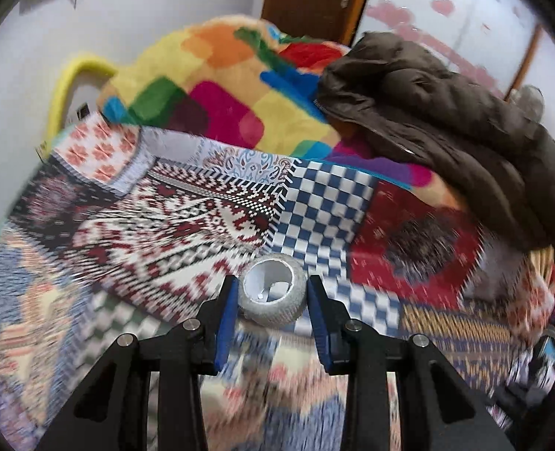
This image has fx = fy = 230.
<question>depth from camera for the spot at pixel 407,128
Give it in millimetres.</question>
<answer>The distance between the lens and the spot at pixel 407,128 is 257 mm.</answer>
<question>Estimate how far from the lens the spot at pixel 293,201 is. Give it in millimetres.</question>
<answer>The range from the camera to the spot at pixel 293,201 is 255 mm.</answer>
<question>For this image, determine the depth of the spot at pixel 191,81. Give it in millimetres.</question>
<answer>From the lens, the spot at pixel 191,81 is about 286 mm away.</answer>
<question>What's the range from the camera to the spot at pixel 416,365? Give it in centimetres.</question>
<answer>The spot at pixel 416,365 is at a depth of 5.2 cm.</answer>
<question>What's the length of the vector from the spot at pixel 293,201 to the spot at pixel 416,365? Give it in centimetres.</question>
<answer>Measured point to point, the spot at pixel 293,201 and the spot at pixel 416,365 are 21.7 cm apart.</answer>
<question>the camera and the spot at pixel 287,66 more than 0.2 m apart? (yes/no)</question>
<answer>Yes.</answer>
